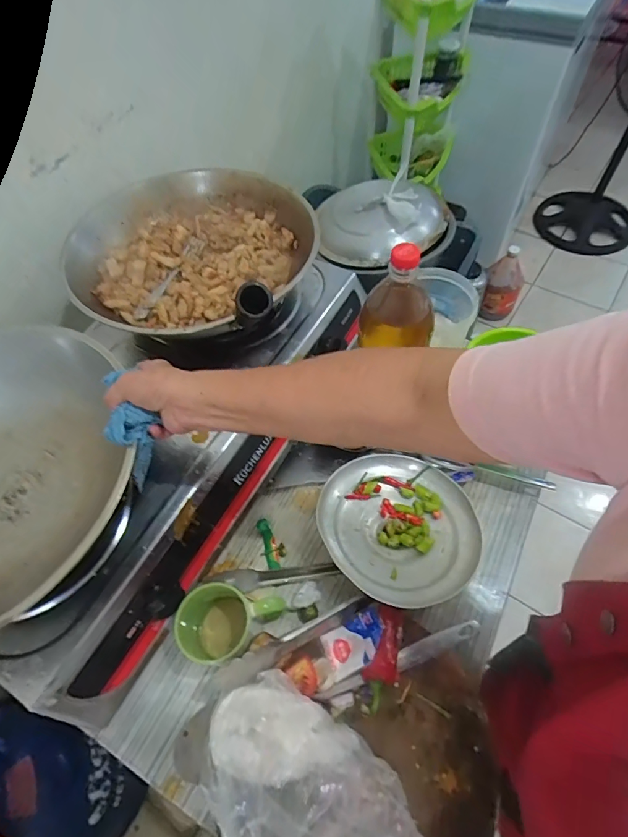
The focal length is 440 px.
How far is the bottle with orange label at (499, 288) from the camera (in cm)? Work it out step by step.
Endpoints: (513, 245), (494, 322)
Actual span ≈ 28.6 cm
Span in the image = √((513 - 494)² + (322 - 245)²) = 79 px
Distance = focal length × actual span / span in the image = 440 × 28.6 / 79 = 159.3 cm
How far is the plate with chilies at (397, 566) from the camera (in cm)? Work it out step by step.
Endpoints: (318, 530), (481, 530)
Actual span ≈ 21.6 cm
Span in the image = 481 - 318 = 163 px
Distance = focal length × actual span / span in the image = 440 × 21.6 / 163 = 58.3 cm
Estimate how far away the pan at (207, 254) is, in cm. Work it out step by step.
Endpoints: (63, 255), (319, 244)
Actual span ≈ 37.4 cm
Span in the image = √((319 - 63)² + (255 - 244)²) = 256 px
Distance = focal length × actual span / span in the image = 440 × 37.4 / 256 = 64.3 cm
